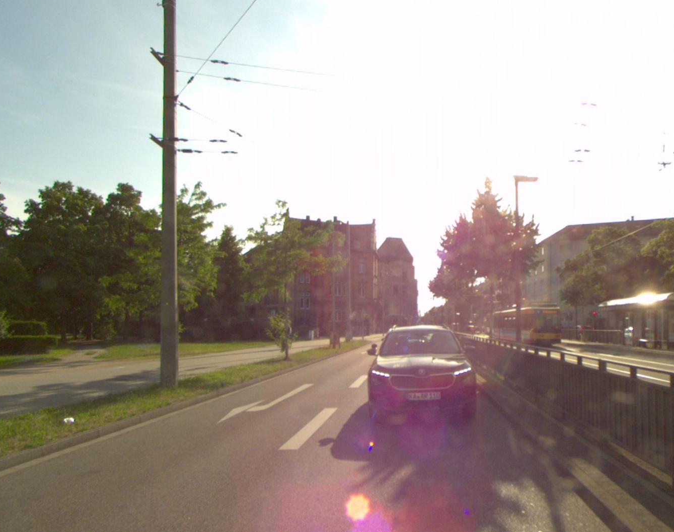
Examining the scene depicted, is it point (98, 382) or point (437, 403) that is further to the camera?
point (98, 382)

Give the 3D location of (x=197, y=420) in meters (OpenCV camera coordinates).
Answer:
(-2.50, 2.92, 8.85)

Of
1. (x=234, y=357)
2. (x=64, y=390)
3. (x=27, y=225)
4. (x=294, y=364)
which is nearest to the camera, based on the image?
(x=64, y=390)

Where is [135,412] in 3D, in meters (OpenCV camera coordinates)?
(-3.73, 2.85, 9.30)

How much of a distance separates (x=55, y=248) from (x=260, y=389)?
101ft

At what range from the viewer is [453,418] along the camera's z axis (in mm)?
7558

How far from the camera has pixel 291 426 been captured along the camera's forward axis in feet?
25.5

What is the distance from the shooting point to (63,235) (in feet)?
120

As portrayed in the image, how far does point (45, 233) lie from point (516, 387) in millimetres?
35407

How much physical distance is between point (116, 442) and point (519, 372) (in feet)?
23.1

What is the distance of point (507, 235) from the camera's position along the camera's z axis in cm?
1464

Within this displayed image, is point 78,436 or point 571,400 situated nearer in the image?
point 571,400

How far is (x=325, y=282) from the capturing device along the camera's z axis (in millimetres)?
66455

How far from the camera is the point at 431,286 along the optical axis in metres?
34.6

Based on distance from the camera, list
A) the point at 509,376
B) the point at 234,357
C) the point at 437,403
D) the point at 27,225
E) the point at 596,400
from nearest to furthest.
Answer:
1. the point at 596,400
2. the point at 437,403
3. the point at 509,376
4. the point at 234,357
5. the point at 27,225

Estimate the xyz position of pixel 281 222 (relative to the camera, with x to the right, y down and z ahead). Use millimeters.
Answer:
(-2143, -1817, 21338)

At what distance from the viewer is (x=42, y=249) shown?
128 ft

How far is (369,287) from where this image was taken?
70427 mm

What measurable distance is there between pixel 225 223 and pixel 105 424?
45.0m

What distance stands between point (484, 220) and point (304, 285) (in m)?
52.5

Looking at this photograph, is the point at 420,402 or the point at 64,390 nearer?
the point at 420,402

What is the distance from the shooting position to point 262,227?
20.4m

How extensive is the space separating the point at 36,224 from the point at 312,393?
31.8 meters
